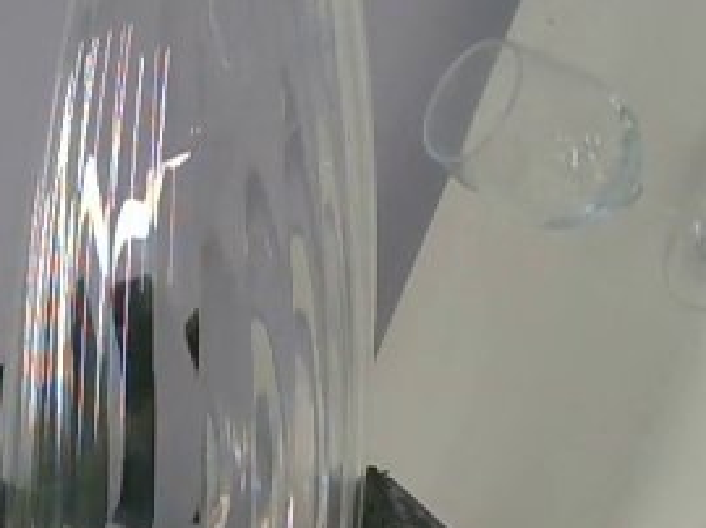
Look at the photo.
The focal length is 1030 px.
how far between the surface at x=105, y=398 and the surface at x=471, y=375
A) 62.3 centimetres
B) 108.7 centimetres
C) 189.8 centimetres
A
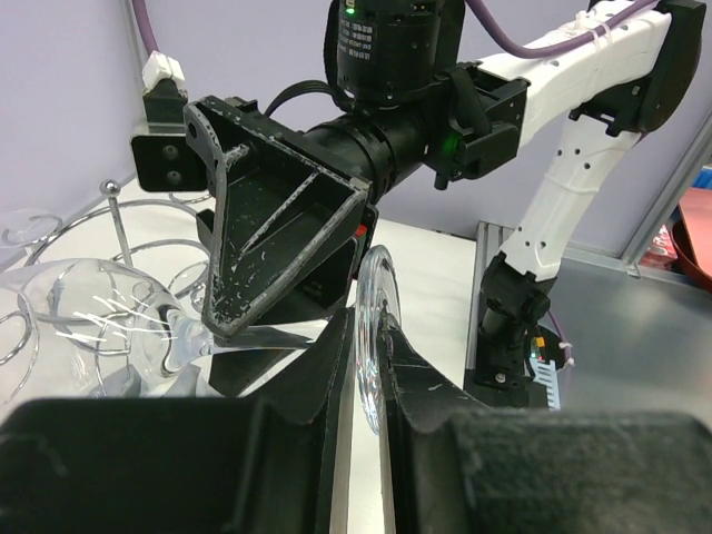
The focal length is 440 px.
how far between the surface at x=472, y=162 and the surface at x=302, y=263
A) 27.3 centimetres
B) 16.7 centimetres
B
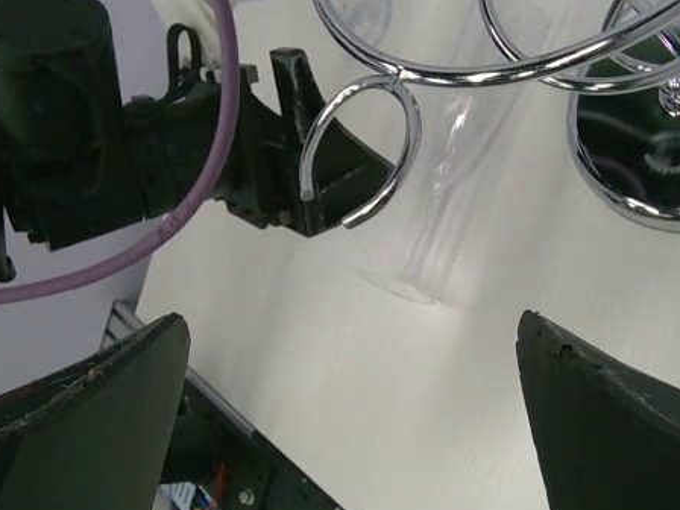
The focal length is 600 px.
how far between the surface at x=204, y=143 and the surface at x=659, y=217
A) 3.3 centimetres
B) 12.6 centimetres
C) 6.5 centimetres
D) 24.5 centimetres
D
